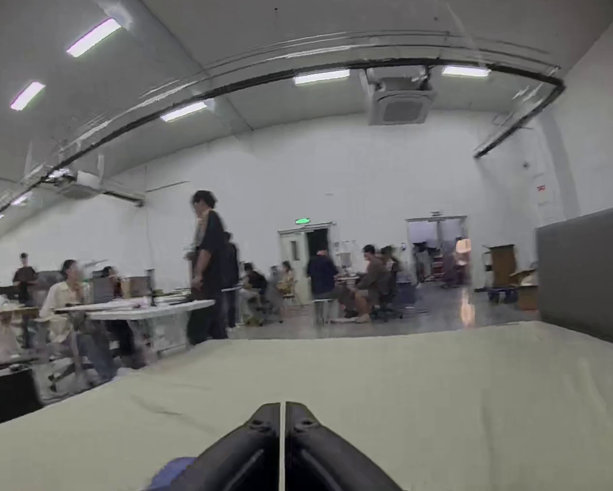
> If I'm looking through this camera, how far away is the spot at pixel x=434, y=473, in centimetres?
Maybe 31.9 centimetres.
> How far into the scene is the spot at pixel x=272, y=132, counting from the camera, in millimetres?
Maybe 7835 millimetres.
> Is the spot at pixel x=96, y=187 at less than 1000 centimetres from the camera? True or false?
true
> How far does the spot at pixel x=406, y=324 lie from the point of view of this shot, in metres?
Depth: 3.908 metres.
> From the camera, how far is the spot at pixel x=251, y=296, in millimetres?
Roughly 4730 millimetres from the viewpoint.
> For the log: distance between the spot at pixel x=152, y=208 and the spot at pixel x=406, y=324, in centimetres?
The distance is about 828.6 centimetres.
